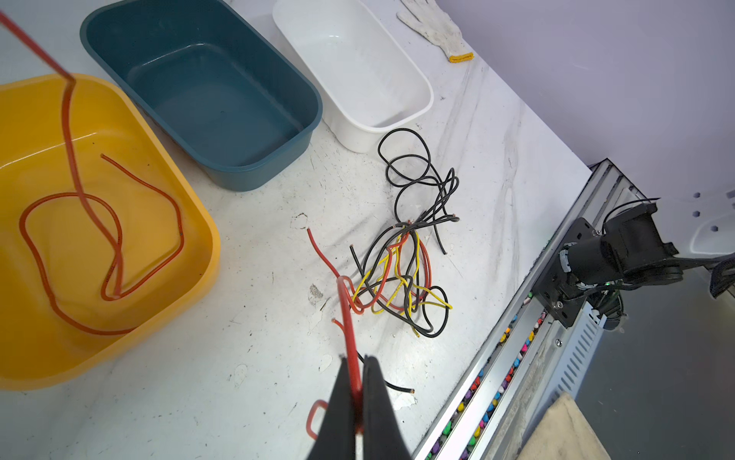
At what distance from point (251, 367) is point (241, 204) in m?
0.17

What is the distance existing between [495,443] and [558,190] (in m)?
0.42

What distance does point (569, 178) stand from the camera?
1.681 ft

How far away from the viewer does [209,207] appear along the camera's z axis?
30.1cm

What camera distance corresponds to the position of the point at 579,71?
1.750 ft

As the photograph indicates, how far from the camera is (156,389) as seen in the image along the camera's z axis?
9.16 inches

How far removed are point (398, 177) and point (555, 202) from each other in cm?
31.3

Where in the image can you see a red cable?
(345,311)

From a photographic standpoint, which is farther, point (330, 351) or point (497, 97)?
point (497, 97)

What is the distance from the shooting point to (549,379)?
344 millimetres

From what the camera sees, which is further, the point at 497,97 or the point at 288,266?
the point at 497,97

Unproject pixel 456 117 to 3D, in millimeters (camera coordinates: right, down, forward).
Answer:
(178, -190, 483)

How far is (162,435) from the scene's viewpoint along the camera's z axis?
0.22 meters

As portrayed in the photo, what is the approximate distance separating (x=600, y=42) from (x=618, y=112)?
13.2cm

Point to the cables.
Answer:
(401,274)

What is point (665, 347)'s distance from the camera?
419 mm

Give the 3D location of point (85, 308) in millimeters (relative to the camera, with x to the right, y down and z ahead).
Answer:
(-252, 69, 235)

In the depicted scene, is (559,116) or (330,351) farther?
(559,116)

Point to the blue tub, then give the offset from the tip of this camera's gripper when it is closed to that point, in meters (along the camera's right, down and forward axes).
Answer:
(255,175), offset (-0.114, -0.102, 0.186)

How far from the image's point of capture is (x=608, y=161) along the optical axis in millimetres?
574
